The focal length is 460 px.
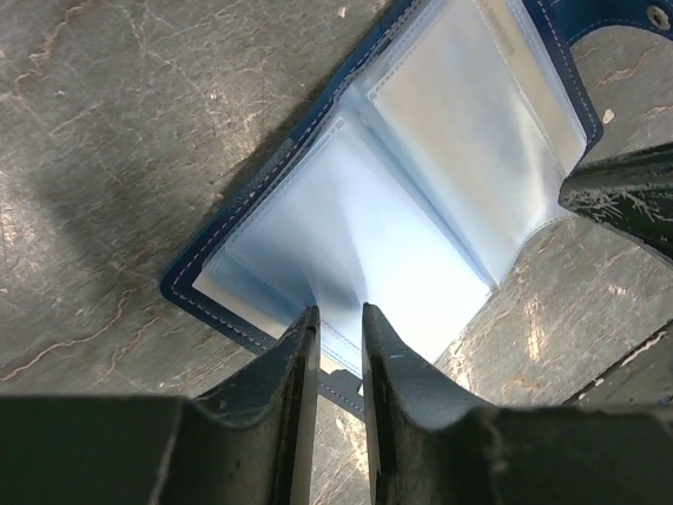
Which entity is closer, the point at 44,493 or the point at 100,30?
the point at 44,493

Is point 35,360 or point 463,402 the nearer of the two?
point 463,402

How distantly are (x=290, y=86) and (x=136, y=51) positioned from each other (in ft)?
0.134

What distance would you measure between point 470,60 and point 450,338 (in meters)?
0.101

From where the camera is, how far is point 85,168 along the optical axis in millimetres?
115

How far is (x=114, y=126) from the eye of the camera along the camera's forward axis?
0.116 metres

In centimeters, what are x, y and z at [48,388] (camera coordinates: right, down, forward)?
(-7.9, 3.7, 12.6)

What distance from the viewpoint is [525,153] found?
6.67 inches

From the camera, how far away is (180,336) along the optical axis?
0.140m

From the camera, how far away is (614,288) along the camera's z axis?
9.62 inches

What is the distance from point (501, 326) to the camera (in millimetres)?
209

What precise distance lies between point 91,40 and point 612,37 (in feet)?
0.632

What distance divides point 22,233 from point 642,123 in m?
0.250

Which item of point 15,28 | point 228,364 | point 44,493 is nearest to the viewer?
point 44,493

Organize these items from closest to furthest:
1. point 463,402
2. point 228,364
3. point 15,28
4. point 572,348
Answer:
point 463,402 < point 15,28 < point 228,364 < point 572,348

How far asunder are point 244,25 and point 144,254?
0.220ft

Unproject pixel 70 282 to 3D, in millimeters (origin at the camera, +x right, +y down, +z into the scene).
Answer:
(-70, 8, 121)

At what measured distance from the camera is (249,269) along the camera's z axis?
0.138m

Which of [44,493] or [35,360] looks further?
[35,360]

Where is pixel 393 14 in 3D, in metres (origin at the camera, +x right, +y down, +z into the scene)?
(0.017, -0.071, 0.138)

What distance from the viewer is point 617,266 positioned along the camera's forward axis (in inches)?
9.42

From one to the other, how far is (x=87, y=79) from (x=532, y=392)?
0.768ft

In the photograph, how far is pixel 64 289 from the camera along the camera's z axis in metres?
0.121
